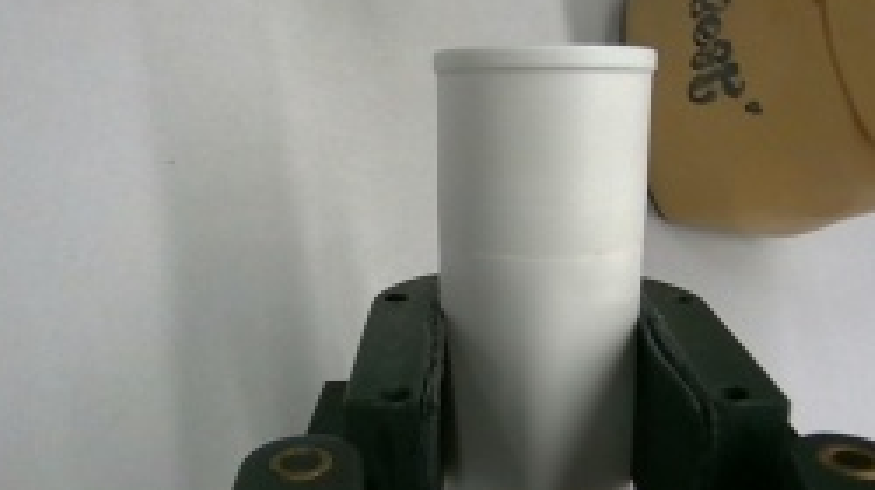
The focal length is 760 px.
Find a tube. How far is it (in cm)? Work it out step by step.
Location: (540, 204)
Endpoints: (456, 378), (631, 378)
Apparent size = 631 - 456 = 175 px
Physical size: about 2.0 cm
Depth = focal length * physical size / apparent size = 760 * 2.0 / 175 = 8.7 cm
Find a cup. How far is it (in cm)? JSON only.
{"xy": [817, 82], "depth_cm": 15.3}
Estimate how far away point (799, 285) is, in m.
0.23
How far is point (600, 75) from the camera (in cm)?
7.9
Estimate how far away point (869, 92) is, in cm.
14.6
